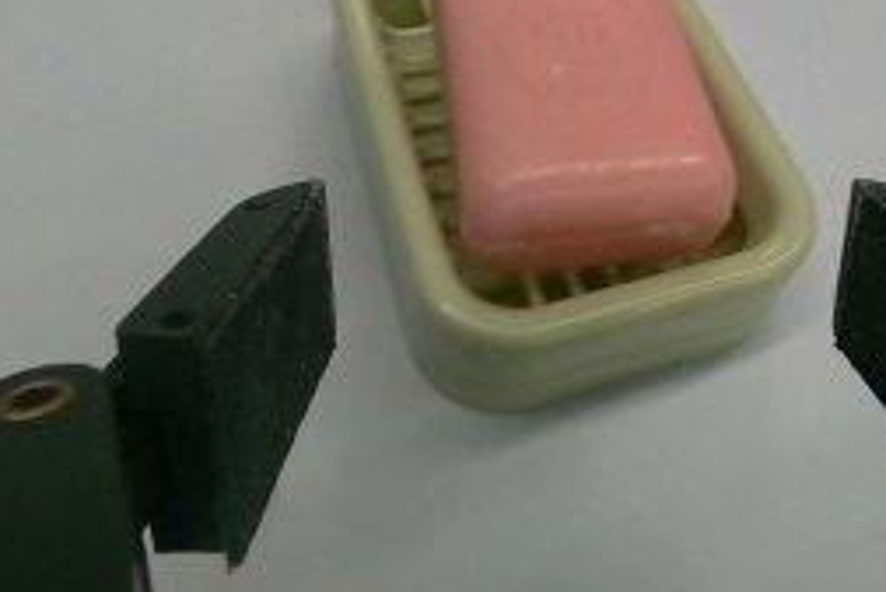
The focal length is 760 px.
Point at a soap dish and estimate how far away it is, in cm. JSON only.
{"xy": [523, 338], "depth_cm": 13.5}
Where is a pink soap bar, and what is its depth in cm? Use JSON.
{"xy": [590, 145], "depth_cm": 14.5}
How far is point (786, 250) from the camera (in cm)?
14.9
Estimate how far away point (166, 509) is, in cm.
7.0
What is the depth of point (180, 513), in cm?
7.0
